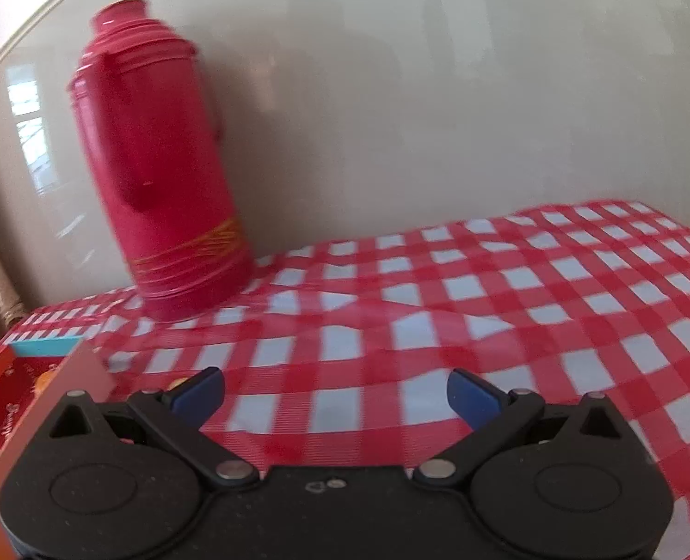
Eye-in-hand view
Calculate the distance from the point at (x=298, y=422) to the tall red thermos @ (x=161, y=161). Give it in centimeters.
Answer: Around 25.2 cm, point to point.
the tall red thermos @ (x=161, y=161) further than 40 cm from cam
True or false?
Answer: False.
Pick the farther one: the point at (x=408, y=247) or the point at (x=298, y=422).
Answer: The point at (x=408, y=247) is further away.
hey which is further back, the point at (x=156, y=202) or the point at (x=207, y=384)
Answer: The point at (x=156, y=202).
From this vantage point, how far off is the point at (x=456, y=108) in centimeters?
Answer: The camera is 36.9 cm from the point at (x=456, y=108).
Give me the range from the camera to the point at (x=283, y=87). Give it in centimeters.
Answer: Looks like 36.5 cm.
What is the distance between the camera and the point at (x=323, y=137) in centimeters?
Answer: The point at (x=323, y=137) sits about 39.4 cm away.
